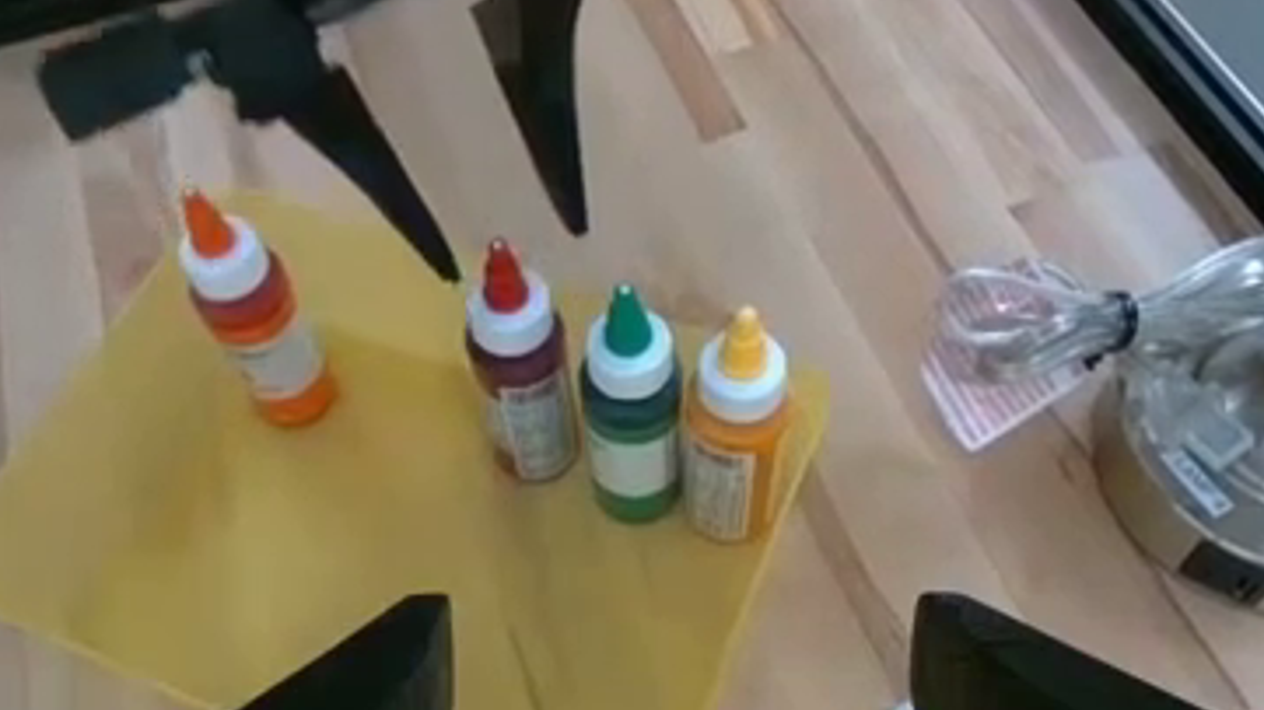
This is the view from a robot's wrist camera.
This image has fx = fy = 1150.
Prompt: Compare the flat yellow tray with the green-capped: which one is closer to the camera?
Response: green-capped

Prompt: Estimate depth: the red-capped. I need it in mm. Just the number.
Response: 380

Prompt: Check whether the width of the green-capped is under 13 millimeters. True or false?
Response: False.

